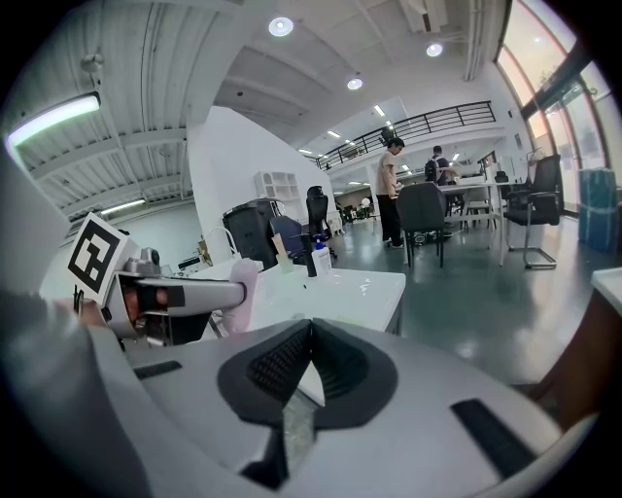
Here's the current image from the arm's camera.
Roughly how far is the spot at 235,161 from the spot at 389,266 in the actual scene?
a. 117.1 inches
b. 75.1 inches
a
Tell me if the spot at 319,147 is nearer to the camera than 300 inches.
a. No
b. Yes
b
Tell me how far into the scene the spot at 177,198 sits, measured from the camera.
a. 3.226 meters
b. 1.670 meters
a
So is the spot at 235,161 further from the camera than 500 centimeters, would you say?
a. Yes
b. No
b
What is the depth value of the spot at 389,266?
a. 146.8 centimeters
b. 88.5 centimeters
a
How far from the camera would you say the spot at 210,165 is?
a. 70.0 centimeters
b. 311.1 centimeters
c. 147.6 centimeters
c
